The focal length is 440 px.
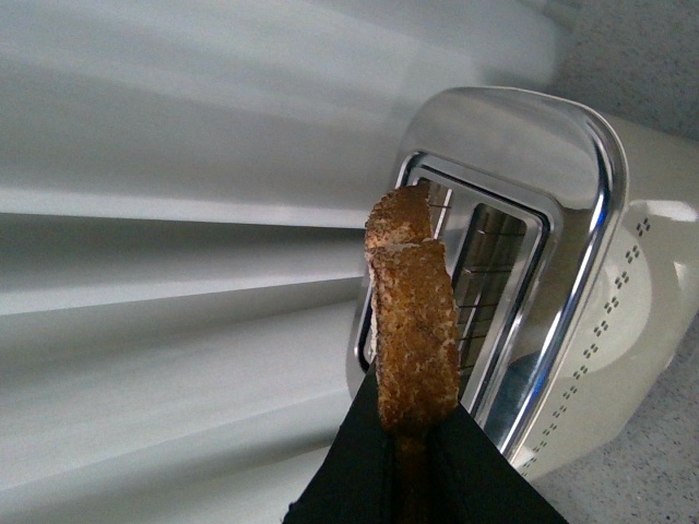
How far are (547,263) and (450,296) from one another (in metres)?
0.139

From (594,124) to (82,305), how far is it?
1.048 ft

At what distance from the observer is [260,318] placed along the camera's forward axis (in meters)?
0.377

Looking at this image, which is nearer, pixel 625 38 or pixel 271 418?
pixel 625 38

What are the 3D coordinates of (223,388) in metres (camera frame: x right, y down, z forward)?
(-0.104, 0.099, 0.355)

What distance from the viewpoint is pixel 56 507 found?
0.353 metres

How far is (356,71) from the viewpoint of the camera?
1.102 feet

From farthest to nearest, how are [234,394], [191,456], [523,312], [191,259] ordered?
[191,456]
[234,394]
[191,259]
[523,312]

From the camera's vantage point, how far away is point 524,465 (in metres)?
0.242

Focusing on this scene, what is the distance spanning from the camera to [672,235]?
0.213 m

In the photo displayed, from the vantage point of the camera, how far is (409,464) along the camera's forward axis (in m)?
0.074

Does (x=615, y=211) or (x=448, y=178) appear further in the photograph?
(x=448, y=178)

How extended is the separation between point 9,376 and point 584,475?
45.1 centimetres

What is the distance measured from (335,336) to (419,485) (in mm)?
332

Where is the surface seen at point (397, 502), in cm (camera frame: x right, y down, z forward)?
(0.8, 4.0, 7.3)

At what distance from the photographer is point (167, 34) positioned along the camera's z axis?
10.65 inches

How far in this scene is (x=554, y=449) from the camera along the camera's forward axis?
25.8cm

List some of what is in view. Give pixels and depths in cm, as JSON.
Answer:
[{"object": "bread", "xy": [414, 317], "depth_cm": 7.6}, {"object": "toaster", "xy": [568, 284], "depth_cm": 19.1}]
